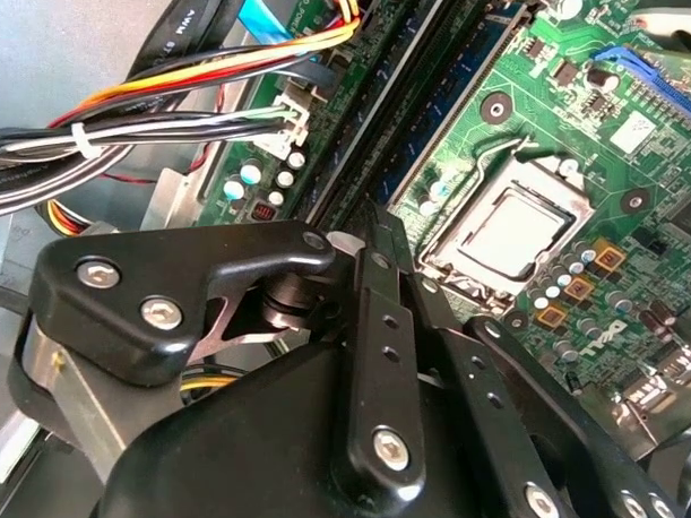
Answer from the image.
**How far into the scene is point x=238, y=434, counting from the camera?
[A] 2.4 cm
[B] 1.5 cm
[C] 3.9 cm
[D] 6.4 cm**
[D] 6.4 cm

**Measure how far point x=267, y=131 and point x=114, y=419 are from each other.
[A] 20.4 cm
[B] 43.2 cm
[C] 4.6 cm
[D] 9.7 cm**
[D] 9.7 cm

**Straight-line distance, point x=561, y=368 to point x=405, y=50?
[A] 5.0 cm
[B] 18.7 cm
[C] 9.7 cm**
[B] 18.7 cm

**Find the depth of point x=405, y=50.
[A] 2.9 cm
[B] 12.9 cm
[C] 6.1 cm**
[B] 12.9 cm

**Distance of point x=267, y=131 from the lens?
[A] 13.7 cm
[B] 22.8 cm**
[A] 13.7 cm

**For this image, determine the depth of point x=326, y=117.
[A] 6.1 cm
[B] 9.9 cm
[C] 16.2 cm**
[C] 16.2 cm

